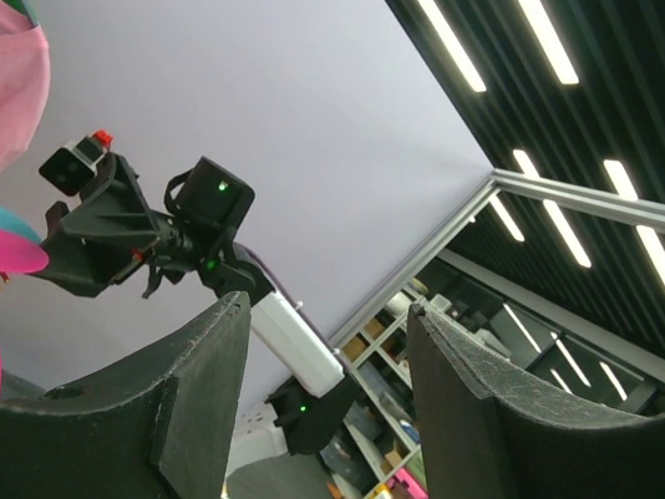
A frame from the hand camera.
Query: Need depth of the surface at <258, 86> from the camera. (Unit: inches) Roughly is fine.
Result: 32
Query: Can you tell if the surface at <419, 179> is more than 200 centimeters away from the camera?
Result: no
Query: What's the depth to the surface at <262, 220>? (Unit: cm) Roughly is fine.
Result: 90
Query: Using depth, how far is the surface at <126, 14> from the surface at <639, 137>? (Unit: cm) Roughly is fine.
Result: 237
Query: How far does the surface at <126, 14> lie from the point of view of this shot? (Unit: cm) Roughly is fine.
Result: 72
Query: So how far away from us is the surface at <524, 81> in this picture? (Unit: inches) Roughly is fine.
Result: 105
